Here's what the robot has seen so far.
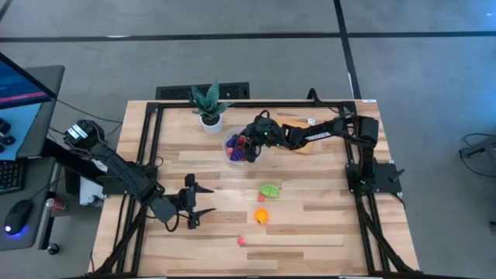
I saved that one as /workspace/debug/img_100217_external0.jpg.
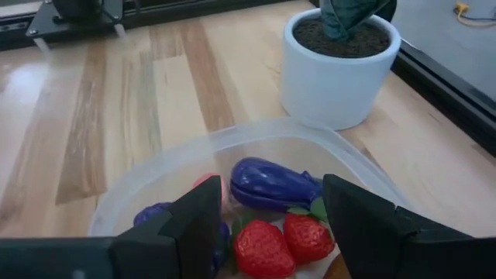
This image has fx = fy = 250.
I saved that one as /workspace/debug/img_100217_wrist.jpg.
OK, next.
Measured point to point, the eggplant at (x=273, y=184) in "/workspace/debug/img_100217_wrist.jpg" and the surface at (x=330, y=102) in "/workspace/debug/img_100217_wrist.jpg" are 9.5 cm apart.
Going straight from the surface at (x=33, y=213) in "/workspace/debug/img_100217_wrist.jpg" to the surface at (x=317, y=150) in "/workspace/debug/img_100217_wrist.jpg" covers 23.4 cm.
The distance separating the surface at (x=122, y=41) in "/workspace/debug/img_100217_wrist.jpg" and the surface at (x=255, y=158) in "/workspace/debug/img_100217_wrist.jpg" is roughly 30.2 cm.
